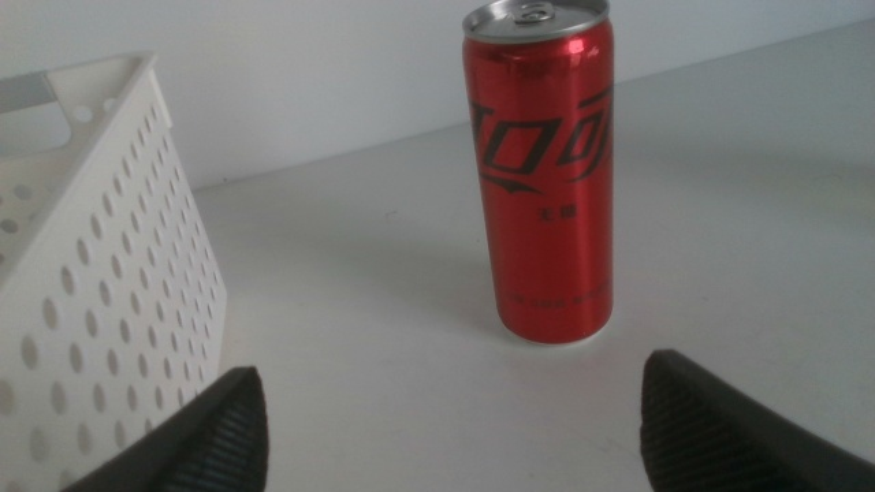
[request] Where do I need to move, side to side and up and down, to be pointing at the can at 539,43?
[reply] 0.030m to the right, 0.061m up
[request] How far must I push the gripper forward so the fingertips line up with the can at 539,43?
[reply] ~0.114m
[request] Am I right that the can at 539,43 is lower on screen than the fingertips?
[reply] no
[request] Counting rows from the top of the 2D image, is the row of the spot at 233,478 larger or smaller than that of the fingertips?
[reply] larger
